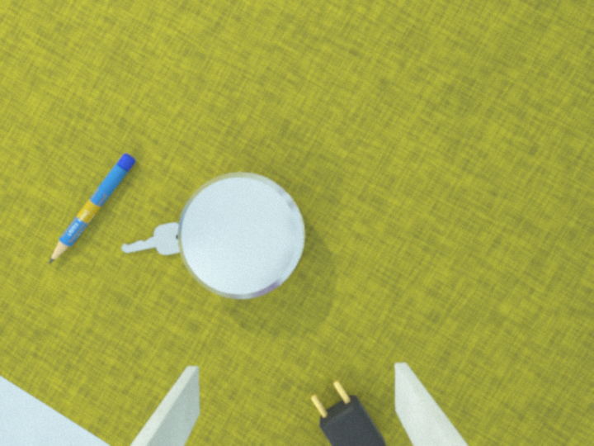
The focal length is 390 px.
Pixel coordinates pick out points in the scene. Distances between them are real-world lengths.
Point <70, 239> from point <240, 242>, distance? 5.4in
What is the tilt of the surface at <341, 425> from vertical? 90 degrees
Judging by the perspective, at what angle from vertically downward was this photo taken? 4 degrees
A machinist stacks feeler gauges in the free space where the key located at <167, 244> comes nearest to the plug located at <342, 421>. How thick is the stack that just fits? 5.6in
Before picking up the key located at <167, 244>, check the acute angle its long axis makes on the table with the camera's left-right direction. 12 degrees
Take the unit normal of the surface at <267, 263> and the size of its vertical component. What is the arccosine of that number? 0 degrees
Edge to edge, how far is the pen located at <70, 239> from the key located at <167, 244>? 1.2in
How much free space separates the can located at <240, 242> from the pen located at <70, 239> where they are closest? 2.3in
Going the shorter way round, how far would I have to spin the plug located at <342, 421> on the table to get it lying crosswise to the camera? 57 degrees
